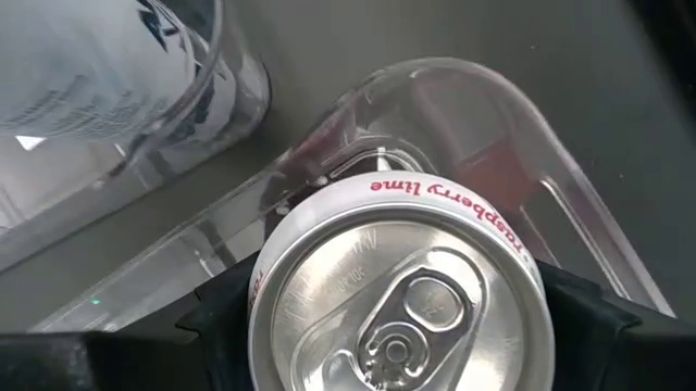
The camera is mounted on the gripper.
What's the range from the camera to the grey can at (397, 302)? Report lengths in inches. Number only.
2.9
